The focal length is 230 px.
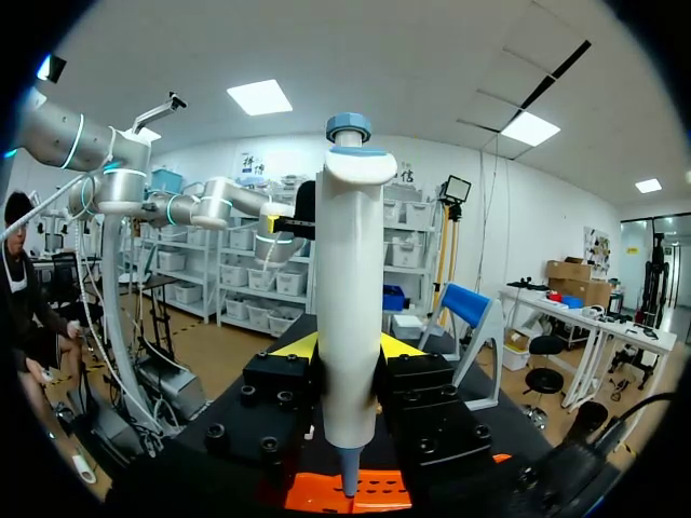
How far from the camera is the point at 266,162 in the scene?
2.840m

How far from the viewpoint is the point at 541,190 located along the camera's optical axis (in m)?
2.504

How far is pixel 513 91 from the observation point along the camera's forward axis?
1238mm

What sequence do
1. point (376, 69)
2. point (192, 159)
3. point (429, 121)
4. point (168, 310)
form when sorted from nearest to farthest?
point (376, 69) → point (429, 121) → point (168, 310) → point (192, 159)

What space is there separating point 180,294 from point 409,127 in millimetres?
3709

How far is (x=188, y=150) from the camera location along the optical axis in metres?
2.975

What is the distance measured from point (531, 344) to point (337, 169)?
179.8 cm

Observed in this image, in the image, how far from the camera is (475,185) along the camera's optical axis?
2.612m

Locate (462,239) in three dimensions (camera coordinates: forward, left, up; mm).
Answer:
(2624, -1419, 169)

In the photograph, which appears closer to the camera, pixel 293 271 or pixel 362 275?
pixel 362 275

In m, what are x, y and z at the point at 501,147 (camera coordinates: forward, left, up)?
(2.332, -2.043, 1.418)

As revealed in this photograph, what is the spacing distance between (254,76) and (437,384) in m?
2.453

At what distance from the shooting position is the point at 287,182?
2263mm

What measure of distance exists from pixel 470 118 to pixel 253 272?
2.940 metres

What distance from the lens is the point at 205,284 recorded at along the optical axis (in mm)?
2333

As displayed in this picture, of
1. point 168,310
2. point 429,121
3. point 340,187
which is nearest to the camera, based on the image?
point 340,187

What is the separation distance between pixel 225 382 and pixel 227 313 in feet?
4.296

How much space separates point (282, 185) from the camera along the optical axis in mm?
2314

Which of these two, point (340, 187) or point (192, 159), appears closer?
point (340, 187)

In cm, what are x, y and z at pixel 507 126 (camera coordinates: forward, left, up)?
(180.0, -176.6, 140.5)

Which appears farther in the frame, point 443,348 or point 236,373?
point 236,373

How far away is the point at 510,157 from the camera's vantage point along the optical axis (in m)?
2.498

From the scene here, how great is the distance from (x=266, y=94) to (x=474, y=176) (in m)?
2.730
